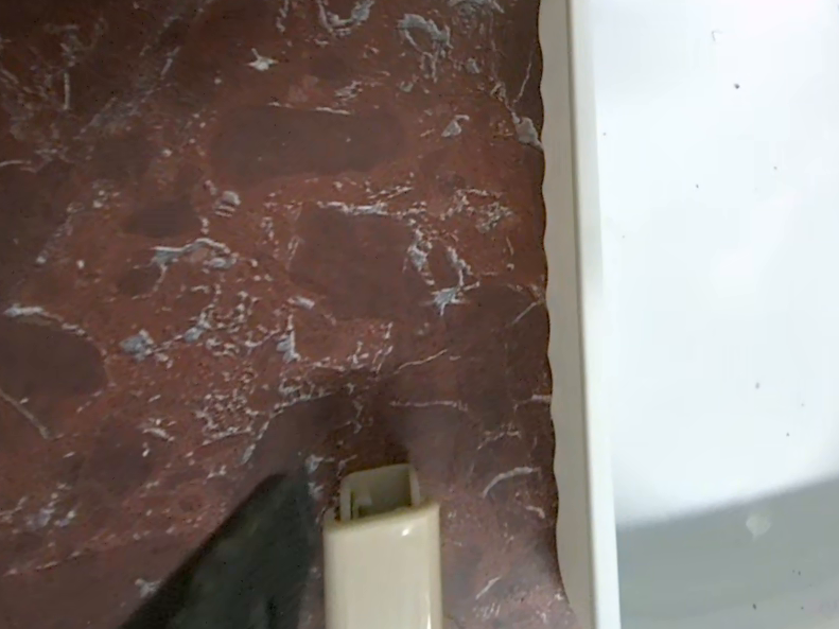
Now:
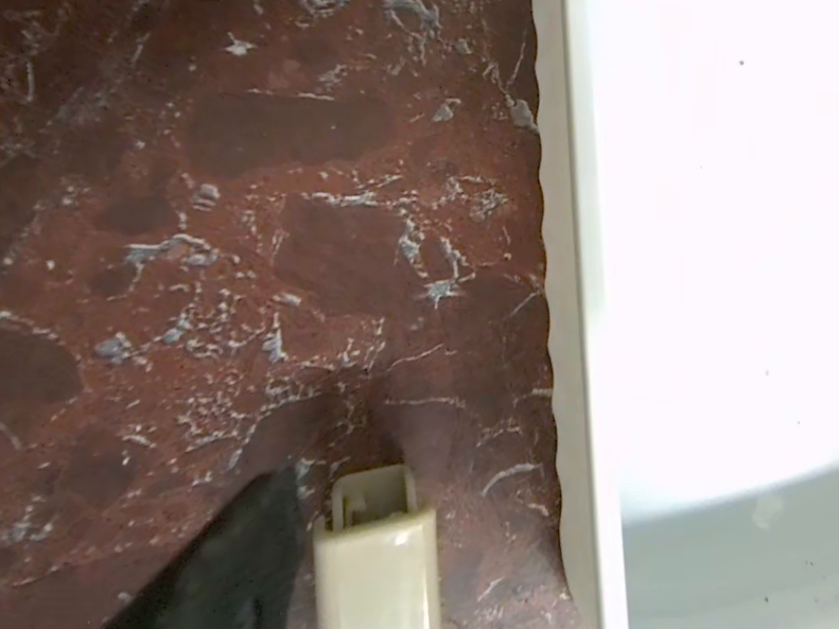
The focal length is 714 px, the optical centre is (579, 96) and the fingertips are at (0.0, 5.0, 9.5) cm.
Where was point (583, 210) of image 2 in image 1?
[585, 223]
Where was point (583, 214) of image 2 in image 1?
[585, 227]
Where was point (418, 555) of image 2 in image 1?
[421, 547]
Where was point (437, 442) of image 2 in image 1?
[440, 443]
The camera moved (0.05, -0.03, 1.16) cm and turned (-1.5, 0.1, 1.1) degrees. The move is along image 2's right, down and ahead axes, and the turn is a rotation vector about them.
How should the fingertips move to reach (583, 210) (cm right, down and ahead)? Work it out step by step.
Match in image 1: (585, 223)
Lens distortion: small
With the camera's turn undone = (585, 223) rotated by (1.5, -0.1, -1.1) degrees = (586, 204)
Disparity in y = 204 - 210 = -6 px, too small to triangulate
Depth by eye ≈ 16.0 cm
Right of the camera ≈ 0.1 cm
Down from the camera ≈ 2.4 cm
From the fingertips = (right, down, depth) - fingertips = (0.1, 2.4, 16.0) - (0.0, 5.0, 9.5) = (0.1, -2.6, 6.5) cm
Would closing now pinch that exact spot? no
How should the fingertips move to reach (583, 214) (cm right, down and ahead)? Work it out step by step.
Match in image 1: (585, 227)
Lens distortion: small
With the camera's turn undone = (585, 227) rotated by (1.5, -0.1, -1.1) degrees = (586, 208)
Disparity in y = 208 - 214 = -6 px, too small to triangulate
Depth by eye ≈ 15.9 cm
Right of the camera = (x - centre x) × depth / focal length = (583 - 579) × 15.9 / 714 = 0.1 cm
Down from the camera = (y - centre y) × depth / focal length = (214 - 96) × 15.9 / 714 = 2.6 cm
From the fingertips = (right, down, depth) - fingertips = (0.1, 2.6, 15.9) - (0.0, 5.0, 9.5) = (0.1, -2.4, 6.4) cm
Would closing now pinch that exact spot? no
